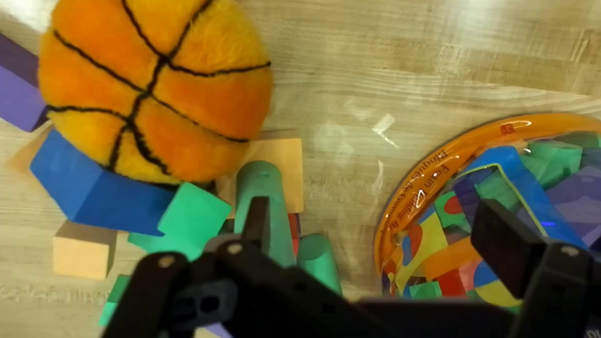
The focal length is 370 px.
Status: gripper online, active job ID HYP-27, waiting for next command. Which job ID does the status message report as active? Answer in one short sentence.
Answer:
The active job ID is HYP-27.
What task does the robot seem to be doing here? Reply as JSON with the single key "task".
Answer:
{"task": "picking up toy blocks from a table"}
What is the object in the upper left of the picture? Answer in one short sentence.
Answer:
It is a plush toy basketball.
Does the camera see pixel [503, 335] at a greater distance than pixel [566, 154]? Yes or no?
Answer:
No.
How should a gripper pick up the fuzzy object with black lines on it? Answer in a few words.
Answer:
Squeeze gently; it's soft.
